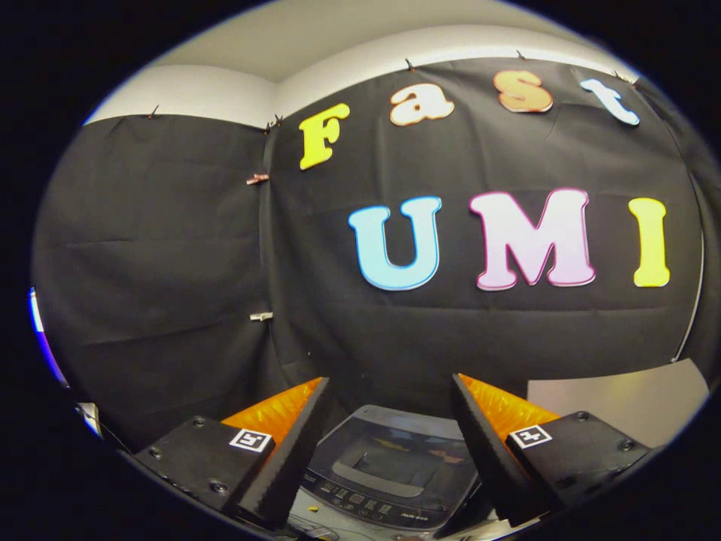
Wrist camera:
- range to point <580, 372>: 0.441 m.
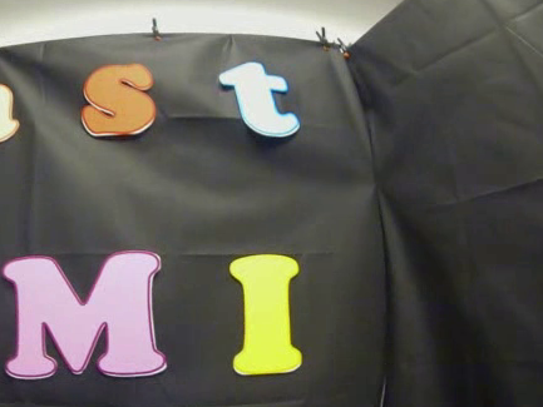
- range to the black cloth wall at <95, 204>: 0.868 m.
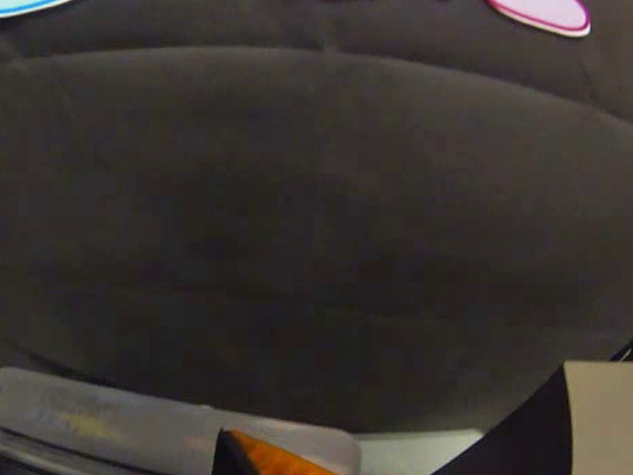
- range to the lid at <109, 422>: 0.281 m.
